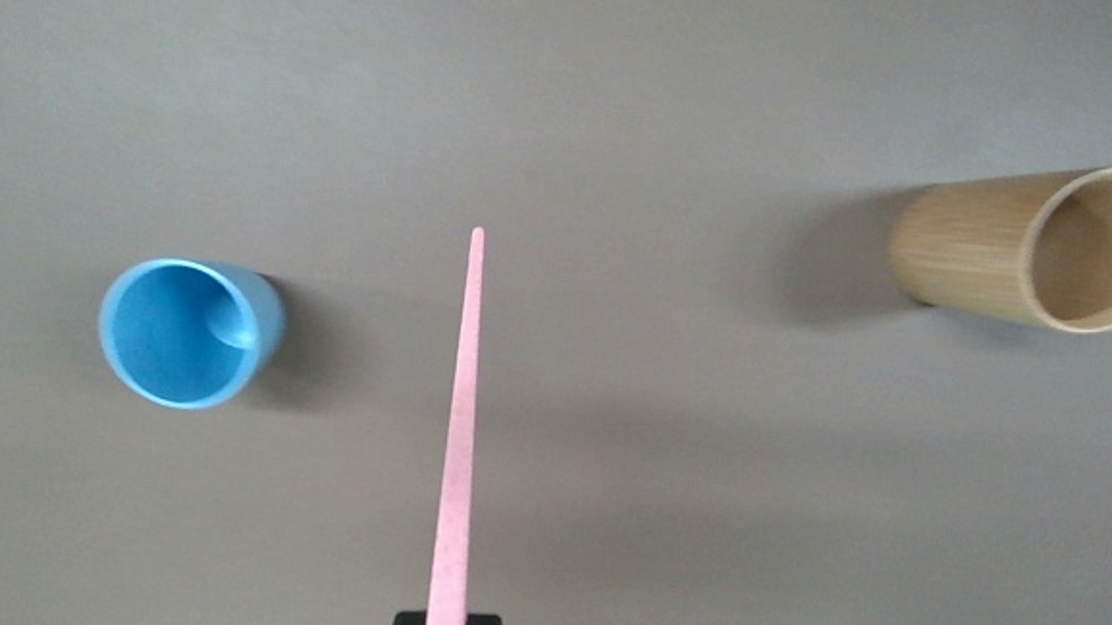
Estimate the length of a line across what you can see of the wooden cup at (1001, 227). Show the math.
Physical size ≈ 8.0 cm
Opposite edges: (1001, 178), (1001, 317)
Size in pixels = 317 - 178 = 139 px
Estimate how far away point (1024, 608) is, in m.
0.552
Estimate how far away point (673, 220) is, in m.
0.484
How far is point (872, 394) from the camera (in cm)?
51.2
